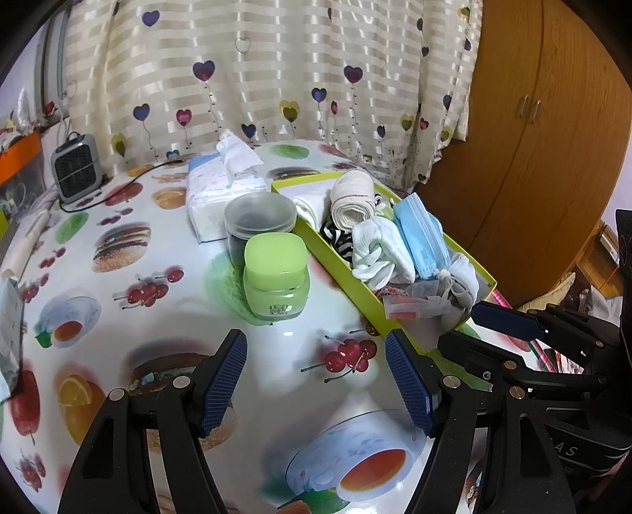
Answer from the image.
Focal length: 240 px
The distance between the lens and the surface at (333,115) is 0.67 metres.
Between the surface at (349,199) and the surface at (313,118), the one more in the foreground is the surface at (349,199).
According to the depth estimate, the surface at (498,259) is 0.79 metres from the camera.
